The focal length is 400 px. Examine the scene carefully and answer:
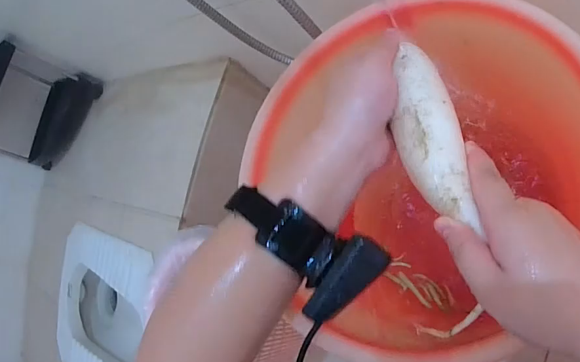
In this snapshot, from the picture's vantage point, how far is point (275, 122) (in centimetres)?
39.9

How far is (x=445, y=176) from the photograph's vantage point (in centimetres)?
23.7

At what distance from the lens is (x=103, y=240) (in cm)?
82.5

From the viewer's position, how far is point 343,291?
0.878 feet

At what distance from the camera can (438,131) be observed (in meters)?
0.25

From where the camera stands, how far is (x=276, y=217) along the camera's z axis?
0.26 meters

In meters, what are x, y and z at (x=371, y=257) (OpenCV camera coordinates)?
(0.054, 0.051, 0.263)

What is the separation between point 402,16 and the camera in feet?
1.21

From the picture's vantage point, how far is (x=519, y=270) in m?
0.18

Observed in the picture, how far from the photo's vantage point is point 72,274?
925 millimetres
